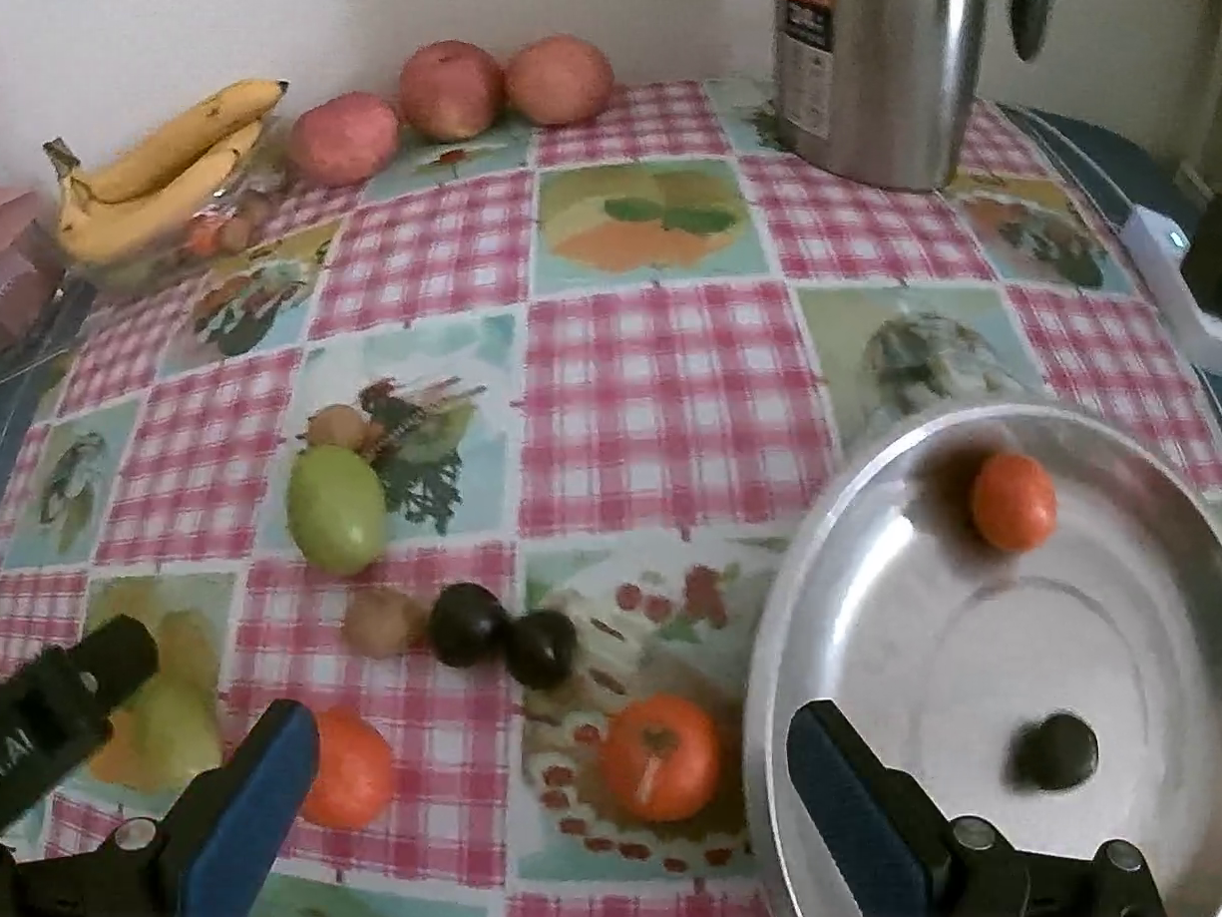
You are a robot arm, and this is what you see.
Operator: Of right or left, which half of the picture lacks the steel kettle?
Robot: left
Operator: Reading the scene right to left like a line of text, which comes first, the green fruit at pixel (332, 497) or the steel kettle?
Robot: the steel kettle
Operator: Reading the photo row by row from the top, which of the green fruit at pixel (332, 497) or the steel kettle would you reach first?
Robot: the steel kettle
